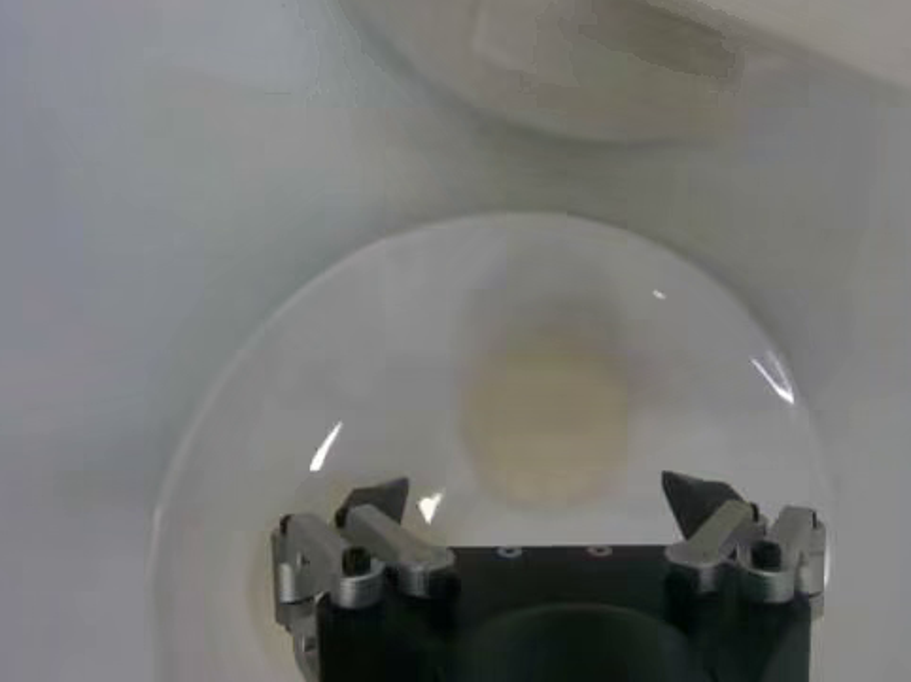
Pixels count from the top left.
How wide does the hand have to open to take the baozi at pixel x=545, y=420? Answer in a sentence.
For the baozi at pixel x=545, y=420, the width is 8.0 centimetres.
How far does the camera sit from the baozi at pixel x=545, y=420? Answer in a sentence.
Seen from the camera, the baozi at pixel x=545, y=420 lies at a depth of 29.5 centimetres.
